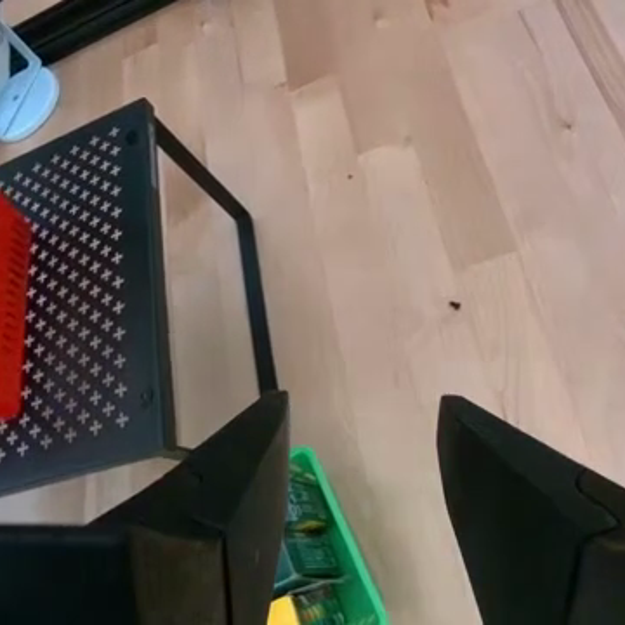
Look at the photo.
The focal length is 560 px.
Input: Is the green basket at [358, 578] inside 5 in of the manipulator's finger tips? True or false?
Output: false
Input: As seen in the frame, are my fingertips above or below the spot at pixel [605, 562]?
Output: above
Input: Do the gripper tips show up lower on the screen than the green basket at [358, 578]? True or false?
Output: false
